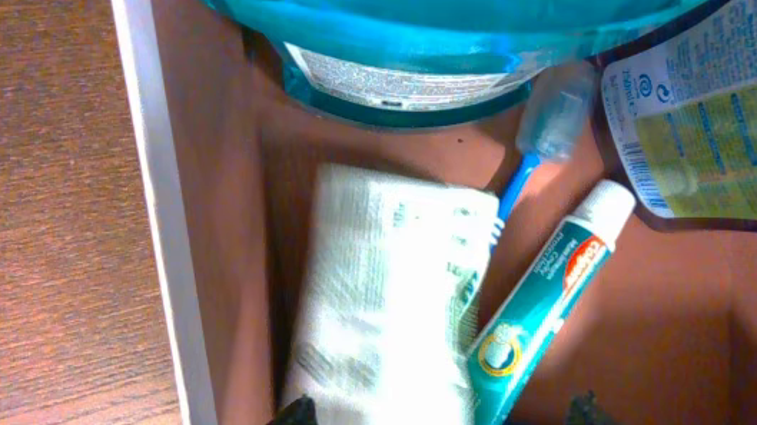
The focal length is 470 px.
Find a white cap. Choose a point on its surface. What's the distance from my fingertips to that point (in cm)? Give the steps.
Where the fingertips would meet: at (441, 421), depth ≈ 9.5 cm
White cap: at (606, 208), depth ≈ 17.0 cm
Ahead = object depth − fingertip depth = 17.0 − 9.5 = 7.5 cm
Right of the fingertips ≈ 6.0 cm
Down from the fingertips ≈ -5.2 cm
Straight-line distance = √(ahead² + right² + down²) = √(7.5² + 6.0² + (-5.2)²) = 10.9 cm
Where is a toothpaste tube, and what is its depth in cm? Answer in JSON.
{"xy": [510, 347], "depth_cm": 16.4}
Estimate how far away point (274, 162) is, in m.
0.168
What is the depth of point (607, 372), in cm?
19.9
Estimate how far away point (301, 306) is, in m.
0.148
